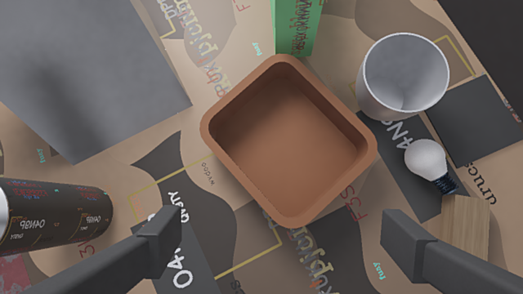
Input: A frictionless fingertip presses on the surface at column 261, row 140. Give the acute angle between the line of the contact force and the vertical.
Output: around 0 deg
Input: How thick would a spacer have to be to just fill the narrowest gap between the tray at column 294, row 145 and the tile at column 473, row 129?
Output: around 7 centimetres
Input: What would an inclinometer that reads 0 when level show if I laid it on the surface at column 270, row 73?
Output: around 90 deg
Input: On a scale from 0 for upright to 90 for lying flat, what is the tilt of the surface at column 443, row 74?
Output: around 2 deg
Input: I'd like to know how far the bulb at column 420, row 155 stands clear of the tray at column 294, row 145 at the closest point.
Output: around 3 centimetres
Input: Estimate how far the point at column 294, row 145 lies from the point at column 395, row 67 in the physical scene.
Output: around 12 centimetres
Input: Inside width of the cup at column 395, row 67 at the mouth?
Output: around 7 centimetres
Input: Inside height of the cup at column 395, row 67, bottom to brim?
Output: around 6 centimetres
